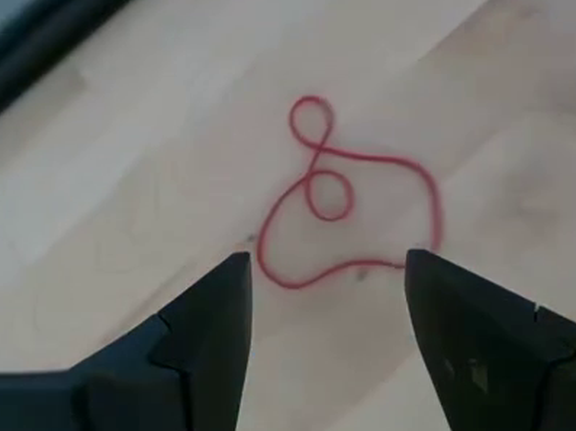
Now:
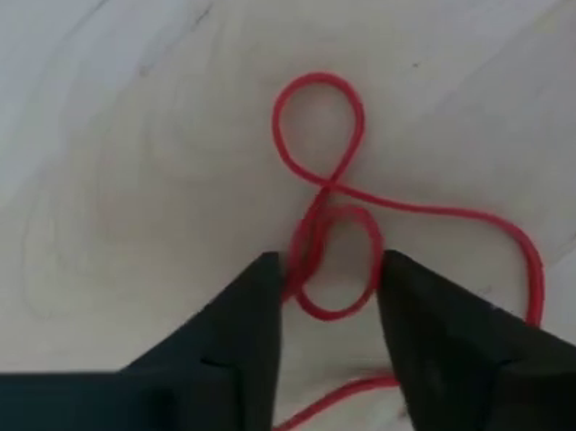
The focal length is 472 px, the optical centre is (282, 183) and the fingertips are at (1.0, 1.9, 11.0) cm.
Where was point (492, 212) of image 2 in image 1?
[404, 158]
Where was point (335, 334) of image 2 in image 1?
[331, 231]
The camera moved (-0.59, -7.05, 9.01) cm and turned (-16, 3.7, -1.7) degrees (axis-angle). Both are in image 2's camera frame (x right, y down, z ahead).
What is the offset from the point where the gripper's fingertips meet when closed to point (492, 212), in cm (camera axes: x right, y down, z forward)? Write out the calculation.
Match in image 1: (404, 158)
Lens distortion: small
Corrected for the turn = (404, 158) rotated by (16, -3.7, 1.7) degrees = (380, 25)
Shift in y = 25 - 212 = -187 px
Pixels from centre = 25 - 183 = -158 px
Depth = (focal length * move down - pixels from centre * move ahead) / shift = (472 * (-7.05) - (-158) * 9.01) / (-187) = (-3327.6 - (-1423.58)) / (-187) = -1904.02 / (-187) = 10.2 cm
Right of the camera = (x - centre x) * depth / focal length = (492 - 282) * 10.2 / 472 = 4.5 cm
Down from the camera = (y - centre y) * depth / focal length = (212 - 183) * 10.2 / 472 = 0.6 cm
Offset = (right, down, depth) - fingertips = (4.5, 0.6, 10.2) - (1.0, 1.9, 11.0) = (3.5, -1.3, -0.8) cm
Between the fingers? maybe
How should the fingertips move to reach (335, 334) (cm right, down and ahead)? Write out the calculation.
Match in image 1: (331, 231)
Lens distortion: small
Corrected for the turn = (331, 231) rotated by (16, -3.7, 1.7) degrees = (301, 99)
Shift in y = 99 - 334 = -235 px
Pixels from centre = 99 - 183 = -84 px
Depth = (focal length * move down - pixels from centre * move ahead) / shift = (472 * (-7.05) - (-84) * 9.01) / (-235) = (-3327.6 - (-756.84)) / (-235) = -2570.76 / (-235) = 10.9 cm
Right of the camera = (x - centre x) * depth / focal length = (335 - 282) * 10.9 / 472 = 1.2 cm
Down from the camera = (y - centre y) * depth / focal length = (334 - 183) * 10.9 / 472 = 3.5 cm
Offset = (right, down, depth) - fingertips = (1.2, 3.5, 10.9) - (1.0, 1.9, 11.0) = (0.2, 1.6, -0.1) cm
Between the fingers? maybe
